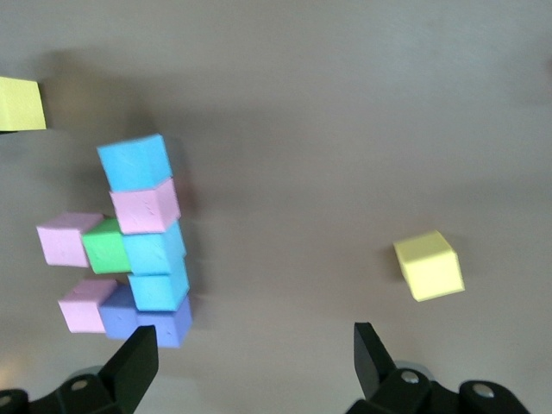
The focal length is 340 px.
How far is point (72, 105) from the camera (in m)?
0.462
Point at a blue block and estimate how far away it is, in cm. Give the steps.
Pixel: (134, 164)
Opposite edges: (105, 171), (167, 158)
Apparent size = √((167 − 105)² + (171 − 158)²) = 63 px
Actual size ≈ 8.0 cm
Distance from the camera = focal length × actual size / apparent size = 340 × 8.0 / 63 = 43.2 cm
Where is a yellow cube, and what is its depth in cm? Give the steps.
Pixel: (428, 260)
Opposite edges: (421, 236), (438, 296)
Apparent size = √((438 − 421)² + (296 − 236)²) = 62 px
Actual size ≈ 8.3 cm
Distance from the camera = focal length × actual size / apparent size = 340 × 8.3 / 62 = 45.5 cm
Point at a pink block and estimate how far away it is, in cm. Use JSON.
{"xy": [60, 233], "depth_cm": 47.6}
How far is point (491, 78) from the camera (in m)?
0.394
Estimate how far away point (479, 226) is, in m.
0.460
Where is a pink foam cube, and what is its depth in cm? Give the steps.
Pixel: (79, 305)
Opposite edges: (87, 279), (87, 332)
Apparent size = 332 − 279 = 53 px
Actual size ≈ 8.6 cm
Distance from the camera = focal length × actual size / apparent size = 340 × 8.6 / 53 = 55.2 cm
